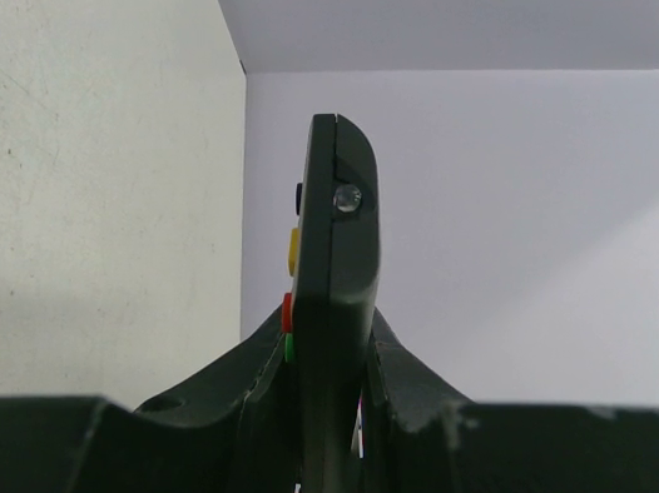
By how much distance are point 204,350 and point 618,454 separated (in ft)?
2.158

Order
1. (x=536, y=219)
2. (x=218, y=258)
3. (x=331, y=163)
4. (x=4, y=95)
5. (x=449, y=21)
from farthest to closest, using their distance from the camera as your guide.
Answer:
(x=536, y=219) → (x=449, y=21) → (x=218, y=258) → (x=4, y=95) → (x=331, y=163)

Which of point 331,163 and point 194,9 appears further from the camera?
point 194,9

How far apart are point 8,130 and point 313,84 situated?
0.778 m

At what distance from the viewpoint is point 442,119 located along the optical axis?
97.0cm

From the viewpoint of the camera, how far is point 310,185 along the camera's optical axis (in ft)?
0.300

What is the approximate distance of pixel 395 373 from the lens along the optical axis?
88mm

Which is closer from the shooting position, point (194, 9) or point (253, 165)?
point (194, 9)

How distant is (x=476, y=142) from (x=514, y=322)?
1.162 ft

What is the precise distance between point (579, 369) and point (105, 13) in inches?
34.71

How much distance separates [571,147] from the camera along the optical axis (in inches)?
37.35

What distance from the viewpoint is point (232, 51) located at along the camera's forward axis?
2.826 feet

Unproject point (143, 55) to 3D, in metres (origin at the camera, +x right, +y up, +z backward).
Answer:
(-0.177, 0.182, -0.477)

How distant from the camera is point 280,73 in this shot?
998 millimetres

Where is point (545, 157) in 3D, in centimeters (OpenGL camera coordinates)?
(42.3, 17.5, -94.5)

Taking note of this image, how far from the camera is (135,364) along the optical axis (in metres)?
0.440

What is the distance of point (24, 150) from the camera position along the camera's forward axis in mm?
297

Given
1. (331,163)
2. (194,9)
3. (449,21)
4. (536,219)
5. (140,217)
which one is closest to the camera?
(331,163)

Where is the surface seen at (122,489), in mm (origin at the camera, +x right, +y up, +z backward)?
(-13, -15, -31)

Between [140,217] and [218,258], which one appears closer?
[140,217]

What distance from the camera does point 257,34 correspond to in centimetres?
88.7

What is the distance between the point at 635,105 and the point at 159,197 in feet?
3.088
